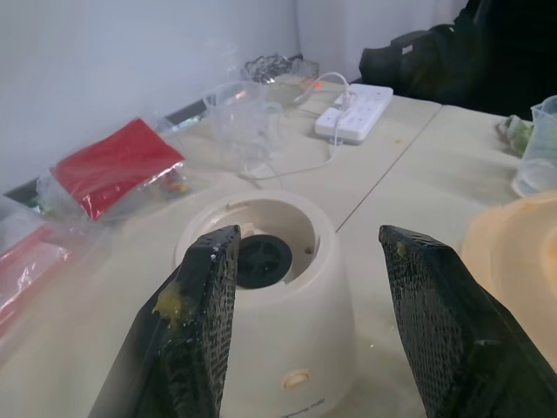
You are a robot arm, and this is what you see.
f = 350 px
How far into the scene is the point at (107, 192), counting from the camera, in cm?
43.0 cm
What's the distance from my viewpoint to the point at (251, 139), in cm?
54.3 cm
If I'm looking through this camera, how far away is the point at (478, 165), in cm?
48.1 cm
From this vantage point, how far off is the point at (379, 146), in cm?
54.0 cm
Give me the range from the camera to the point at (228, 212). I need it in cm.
24.0 cm
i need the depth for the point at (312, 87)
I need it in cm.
66.8 cm
